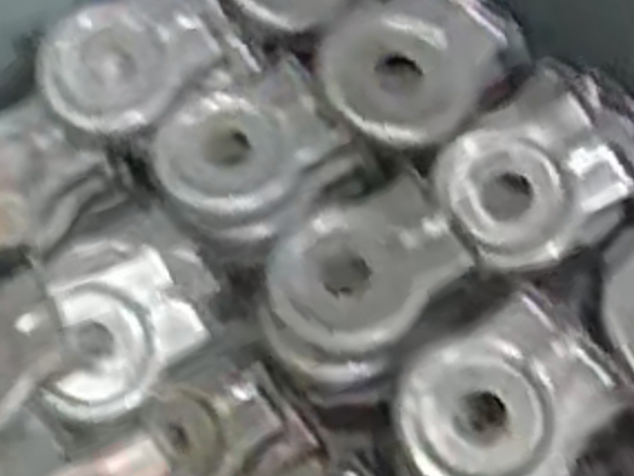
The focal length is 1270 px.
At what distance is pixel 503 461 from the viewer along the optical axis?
726mm

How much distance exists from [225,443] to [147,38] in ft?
0.873

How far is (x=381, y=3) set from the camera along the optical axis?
82.3 cm

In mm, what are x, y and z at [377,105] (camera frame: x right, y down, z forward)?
(37, -82, 794)

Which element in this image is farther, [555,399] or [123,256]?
[123,256]

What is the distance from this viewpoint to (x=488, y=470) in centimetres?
72.8

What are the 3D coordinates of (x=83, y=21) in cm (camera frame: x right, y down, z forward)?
(-15.5, -14.4, 83.1)

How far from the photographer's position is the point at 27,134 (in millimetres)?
840

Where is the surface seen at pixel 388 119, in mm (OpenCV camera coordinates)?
(43, -73, 785)

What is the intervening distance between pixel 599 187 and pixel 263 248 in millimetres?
208

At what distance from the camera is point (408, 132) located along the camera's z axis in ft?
2.564

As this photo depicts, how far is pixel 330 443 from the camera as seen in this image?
2.780 feet

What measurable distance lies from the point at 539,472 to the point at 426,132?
0.211 m

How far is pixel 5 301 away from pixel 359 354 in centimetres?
22.5

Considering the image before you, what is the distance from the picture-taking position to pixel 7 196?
80.3cm

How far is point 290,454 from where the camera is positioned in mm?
854

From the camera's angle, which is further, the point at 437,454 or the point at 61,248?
the point at 61,248

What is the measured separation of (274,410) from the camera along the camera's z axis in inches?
31.89

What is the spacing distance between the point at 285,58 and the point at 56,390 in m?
0.263

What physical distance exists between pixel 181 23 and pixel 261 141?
0.096 meters
